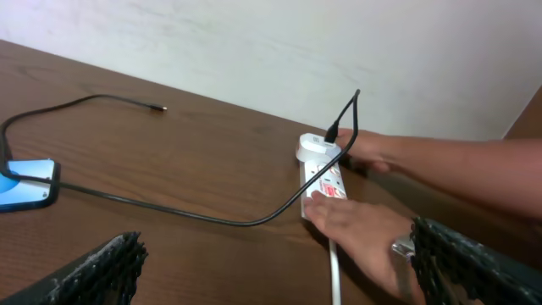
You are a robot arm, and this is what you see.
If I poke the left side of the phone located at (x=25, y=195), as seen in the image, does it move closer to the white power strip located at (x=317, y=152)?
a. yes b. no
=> a
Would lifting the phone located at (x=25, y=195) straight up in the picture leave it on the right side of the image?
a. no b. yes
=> a
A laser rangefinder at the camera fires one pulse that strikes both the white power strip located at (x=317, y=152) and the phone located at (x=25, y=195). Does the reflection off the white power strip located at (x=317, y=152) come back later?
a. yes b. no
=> a
